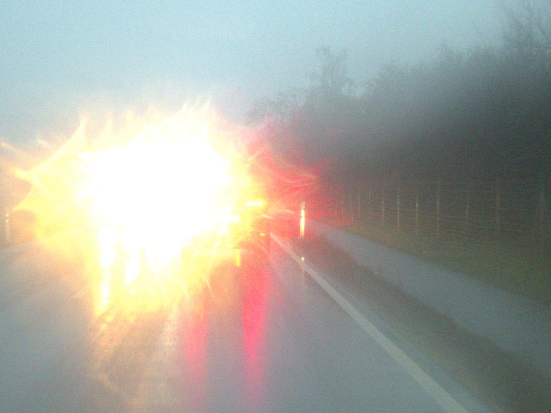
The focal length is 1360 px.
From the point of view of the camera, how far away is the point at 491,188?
40.9 meters

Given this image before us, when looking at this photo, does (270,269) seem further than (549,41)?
No

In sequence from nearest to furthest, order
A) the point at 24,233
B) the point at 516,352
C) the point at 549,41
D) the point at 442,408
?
the point at 442,408 → the point at 516,352 → the point at 24,233 → the point at 549,41

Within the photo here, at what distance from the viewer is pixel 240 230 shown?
2537 centimetres

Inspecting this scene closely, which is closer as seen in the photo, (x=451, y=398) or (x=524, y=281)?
(x=451, y=398)

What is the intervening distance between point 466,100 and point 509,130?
6.65m

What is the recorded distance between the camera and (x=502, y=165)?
38146 mm

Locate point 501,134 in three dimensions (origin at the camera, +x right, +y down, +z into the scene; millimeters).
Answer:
(6568, -2075, 39872)

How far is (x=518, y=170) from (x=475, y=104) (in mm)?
8876

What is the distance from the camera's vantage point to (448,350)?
12957mm

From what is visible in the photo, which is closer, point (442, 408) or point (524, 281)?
point (442, 408)

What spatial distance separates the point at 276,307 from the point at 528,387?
15.2m

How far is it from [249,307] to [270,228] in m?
1.51

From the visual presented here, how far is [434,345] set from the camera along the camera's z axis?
13.4m

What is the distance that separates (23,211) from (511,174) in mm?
14124

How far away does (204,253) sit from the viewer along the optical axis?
2542cm

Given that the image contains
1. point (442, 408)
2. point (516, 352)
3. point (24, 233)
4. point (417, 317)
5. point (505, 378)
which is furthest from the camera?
point (24, 233)

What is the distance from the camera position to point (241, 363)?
83.0 ft

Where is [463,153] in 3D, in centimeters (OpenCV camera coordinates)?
(607, -170, 4421)

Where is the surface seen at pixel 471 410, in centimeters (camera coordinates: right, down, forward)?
(130, 135, 910)

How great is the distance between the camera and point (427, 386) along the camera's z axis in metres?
10.6

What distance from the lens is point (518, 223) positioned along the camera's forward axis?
37.6 meters

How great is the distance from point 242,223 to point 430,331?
11.1m
